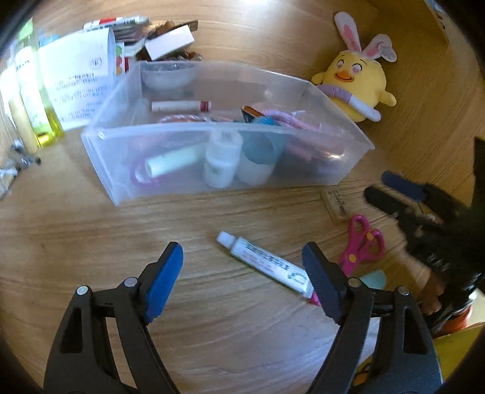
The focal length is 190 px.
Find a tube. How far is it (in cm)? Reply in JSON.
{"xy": [265, 262], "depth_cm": 12.8}
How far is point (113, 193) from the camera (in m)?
0.127
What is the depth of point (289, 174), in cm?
17.6
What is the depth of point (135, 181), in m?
0.128
